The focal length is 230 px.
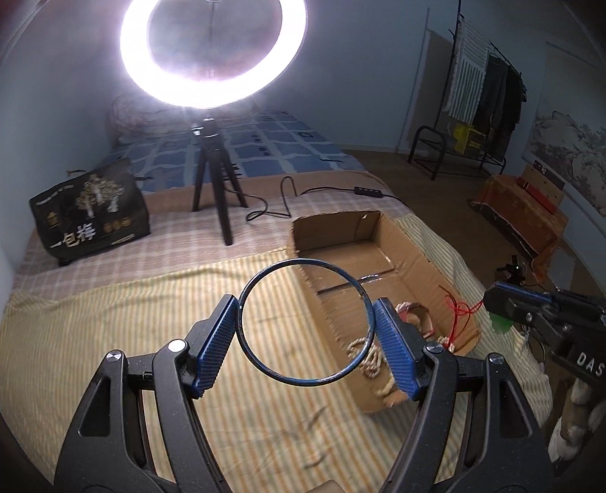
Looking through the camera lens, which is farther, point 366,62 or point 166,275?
point 366,62

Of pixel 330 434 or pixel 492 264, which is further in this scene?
pixel 492 264

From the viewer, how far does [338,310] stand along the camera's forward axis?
290 mm

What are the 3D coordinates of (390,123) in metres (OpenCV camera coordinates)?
(0.771, -1.026, 1.795)

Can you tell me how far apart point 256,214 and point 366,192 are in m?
0.272

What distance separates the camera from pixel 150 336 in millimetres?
225

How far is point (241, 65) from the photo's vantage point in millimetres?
251

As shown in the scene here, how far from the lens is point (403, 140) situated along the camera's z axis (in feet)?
6.383

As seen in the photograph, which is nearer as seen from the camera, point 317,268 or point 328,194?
point 317,268

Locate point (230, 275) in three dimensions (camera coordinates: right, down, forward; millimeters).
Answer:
(-103, 50, 314)

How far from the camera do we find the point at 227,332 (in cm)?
9.6

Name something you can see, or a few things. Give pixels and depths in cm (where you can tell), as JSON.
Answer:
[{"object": "thin dark metal bangle", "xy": [265, 273]}, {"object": "dark printed bag", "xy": [91, 212]}, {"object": "black tripod", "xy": [216, 189], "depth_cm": 34.7}, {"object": "clothes rack", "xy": [484, 91]}, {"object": "lit ring light", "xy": [212, 53]}, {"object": "pale bead string", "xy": [374, 366]}]

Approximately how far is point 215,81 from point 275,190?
0.950 ft

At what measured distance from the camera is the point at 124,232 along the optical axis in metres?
0.323

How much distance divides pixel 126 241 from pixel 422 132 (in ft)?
7.305

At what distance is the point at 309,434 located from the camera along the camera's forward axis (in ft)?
0.569

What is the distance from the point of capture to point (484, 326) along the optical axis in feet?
0.917
